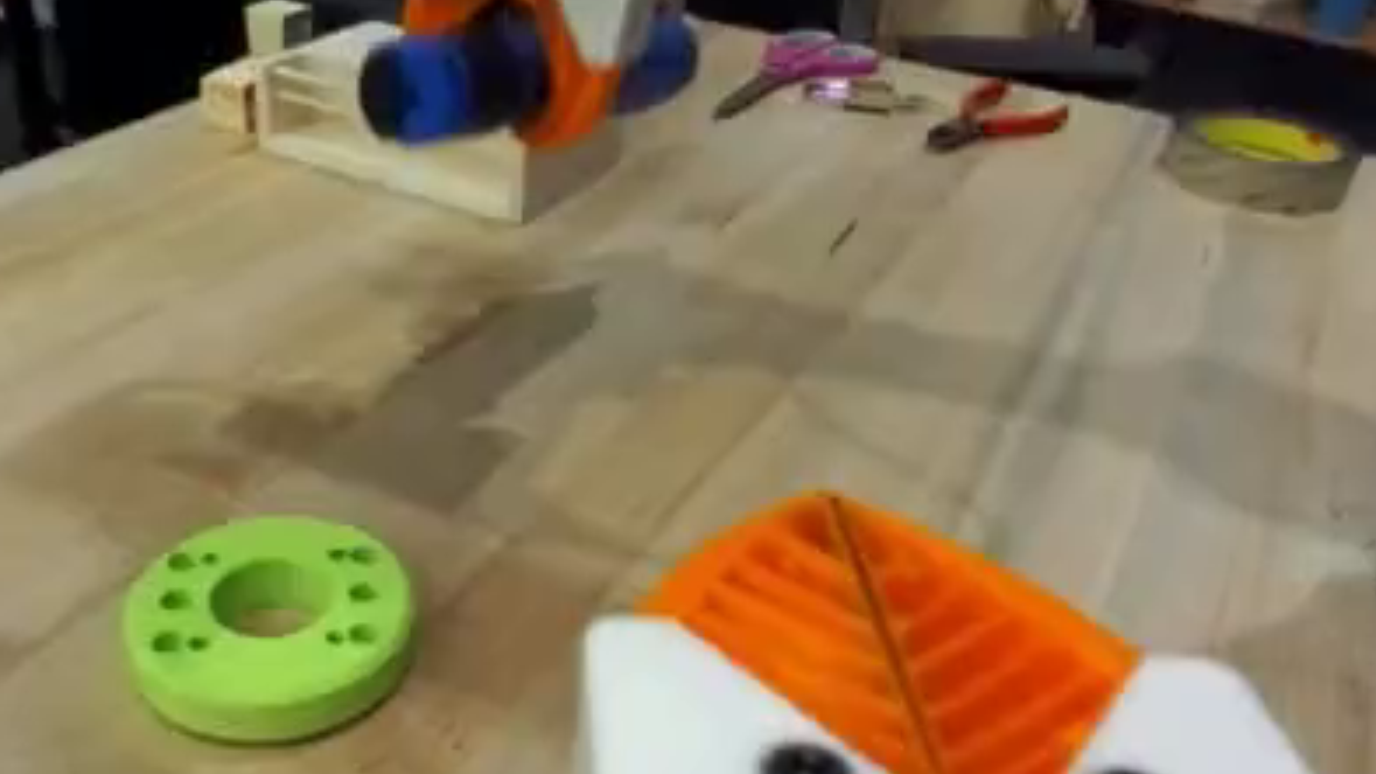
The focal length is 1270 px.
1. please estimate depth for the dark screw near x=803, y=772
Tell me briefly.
Relative to the camera, the dark screw near x=803, y=772 sits at a depth of 114 millimetres.
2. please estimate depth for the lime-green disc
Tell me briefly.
Relative to the camera, the lime-green disc sits at a depth of 411 millimetres.
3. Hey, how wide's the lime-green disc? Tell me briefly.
The breadth of the lime-green disc is about 84 millimetres.
